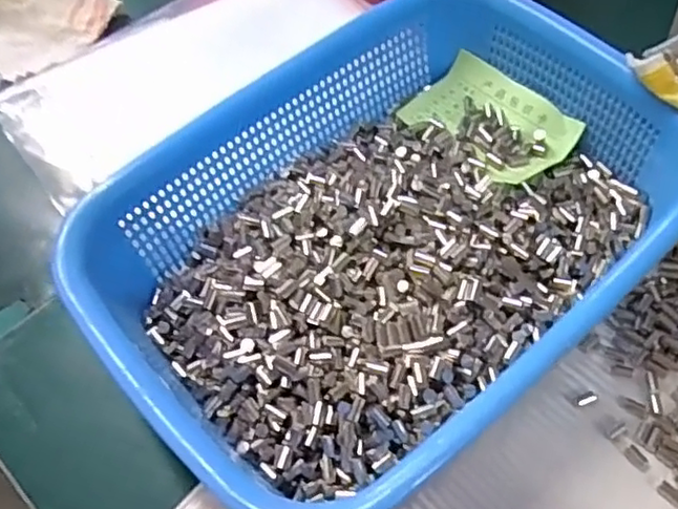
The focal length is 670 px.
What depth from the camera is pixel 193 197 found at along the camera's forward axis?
1.194 ft

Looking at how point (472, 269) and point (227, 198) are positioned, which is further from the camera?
point (227, 198)

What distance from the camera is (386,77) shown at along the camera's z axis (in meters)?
0.407

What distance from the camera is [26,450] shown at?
13.59 inches

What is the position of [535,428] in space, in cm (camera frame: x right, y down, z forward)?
(9.5, 8.4, 31.5)

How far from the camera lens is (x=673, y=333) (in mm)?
328

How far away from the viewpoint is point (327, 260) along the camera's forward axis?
337 millimetres

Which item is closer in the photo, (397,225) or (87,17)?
(397,225)

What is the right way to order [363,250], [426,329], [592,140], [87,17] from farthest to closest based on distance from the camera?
1. [87,17]
2. [592,140]
3. [363,250]
4. [426,329]

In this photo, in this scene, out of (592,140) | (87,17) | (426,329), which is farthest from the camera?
(87,17)

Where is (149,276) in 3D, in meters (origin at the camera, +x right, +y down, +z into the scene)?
(-0.098, 0.012, 0.365)

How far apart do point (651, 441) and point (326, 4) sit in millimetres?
355

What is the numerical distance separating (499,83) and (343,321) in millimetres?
186

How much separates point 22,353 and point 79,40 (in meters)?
0.249

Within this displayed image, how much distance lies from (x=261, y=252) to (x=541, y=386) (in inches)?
6.14

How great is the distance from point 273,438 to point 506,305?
0.125 metres

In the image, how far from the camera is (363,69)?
1.293ft

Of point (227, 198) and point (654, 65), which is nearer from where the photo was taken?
point (654, 65)

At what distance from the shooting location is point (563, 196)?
36.5 centimetres

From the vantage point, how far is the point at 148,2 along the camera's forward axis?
1.761 ft

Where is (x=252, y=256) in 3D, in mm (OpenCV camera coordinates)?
(-43, 1, 346)

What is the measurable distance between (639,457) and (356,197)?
7.48 inches

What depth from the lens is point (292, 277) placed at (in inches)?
12.91
